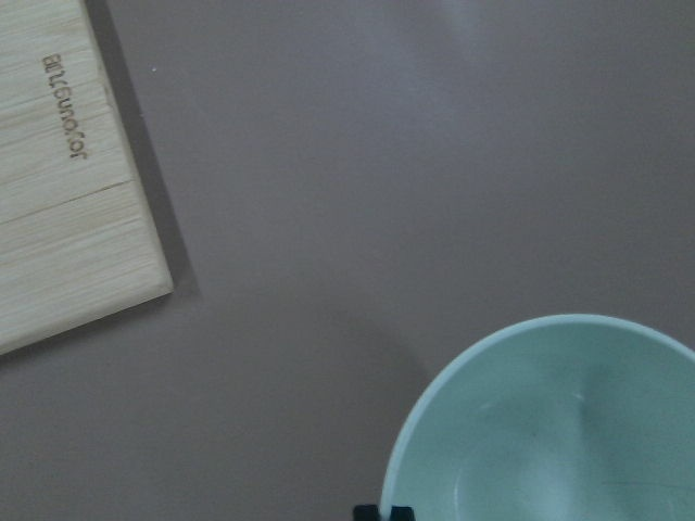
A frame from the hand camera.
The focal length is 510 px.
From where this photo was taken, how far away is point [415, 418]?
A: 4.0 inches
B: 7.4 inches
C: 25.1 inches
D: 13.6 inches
B
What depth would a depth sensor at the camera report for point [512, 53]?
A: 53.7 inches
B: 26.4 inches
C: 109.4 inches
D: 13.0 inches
D
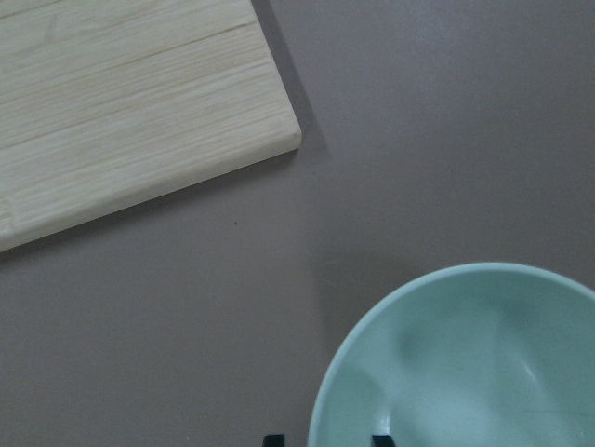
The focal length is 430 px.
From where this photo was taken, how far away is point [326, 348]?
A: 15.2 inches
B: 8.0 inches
B
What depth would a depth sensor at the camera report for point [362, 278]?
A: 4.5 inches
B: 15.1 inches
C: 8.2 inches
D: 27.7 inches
C
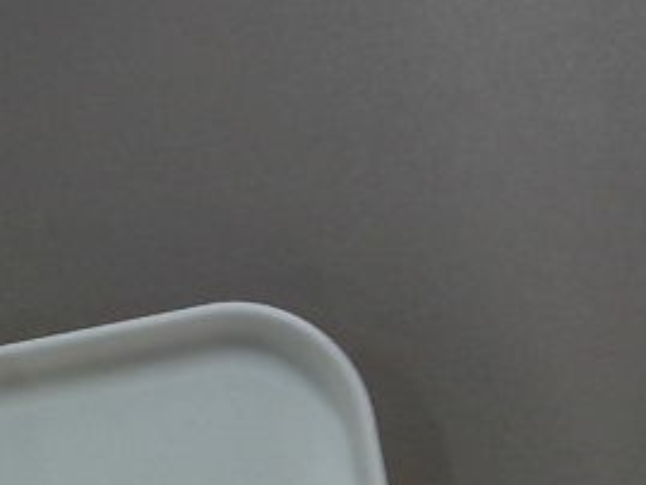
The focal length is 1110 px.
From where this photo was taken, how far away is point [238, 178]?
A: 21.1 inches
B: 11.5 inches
B
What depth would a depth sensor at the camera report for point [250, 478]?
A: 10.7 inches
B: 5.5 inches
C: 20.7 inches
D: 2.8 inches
A
